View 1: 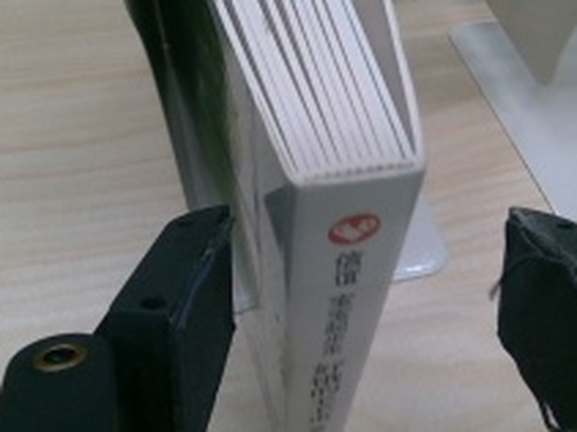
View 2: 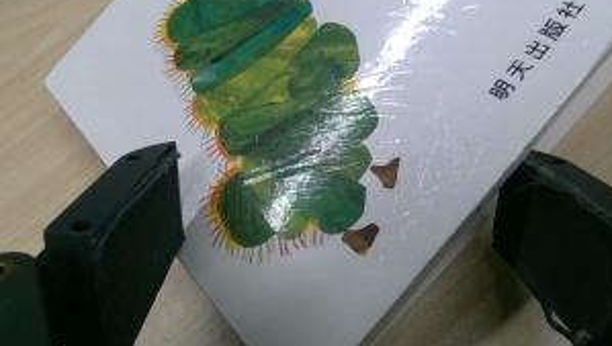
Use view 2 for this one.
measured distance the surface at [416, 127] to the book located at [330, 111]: 1.8 centimeters.
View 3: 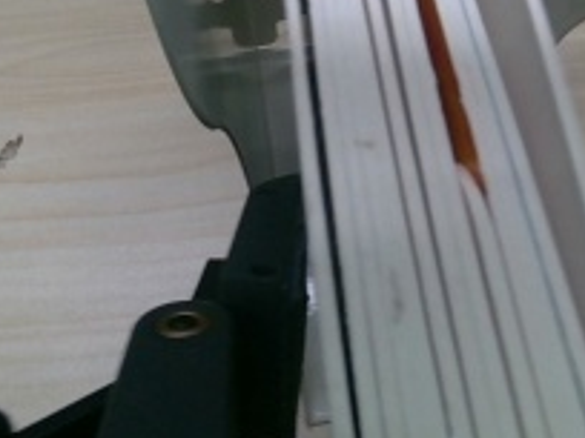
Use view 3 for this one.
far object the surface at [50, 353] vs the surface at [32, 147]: The surface at [32, 147].
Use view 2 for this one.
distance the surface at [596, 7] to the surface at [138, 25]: 11.4 centimeters.
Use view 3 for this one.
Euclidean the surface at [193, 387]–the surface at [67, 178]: 15.4 centimeters.
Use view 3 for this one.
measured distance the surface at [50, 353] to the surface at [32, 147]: 7.4 centimeters.
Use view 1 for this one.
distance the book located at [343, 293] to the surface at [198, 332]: 3.0 centimeters.
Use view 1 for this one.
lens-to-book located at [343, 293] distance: 10.1 centimeters.
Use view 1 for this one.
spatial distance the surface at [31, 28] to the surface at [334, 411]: 22.6 centimeters.
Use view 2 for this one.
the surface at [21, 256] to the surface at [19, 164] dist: 10.4 centimeters.
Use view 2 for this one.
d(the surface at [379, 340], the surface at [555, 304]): 4.0 centimeters.
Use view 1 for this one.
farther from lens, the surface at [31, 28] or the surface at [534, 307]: The surface at [31, 28].
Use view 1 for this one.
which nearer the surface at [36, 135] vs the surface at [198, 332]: The surface at [198, 332].
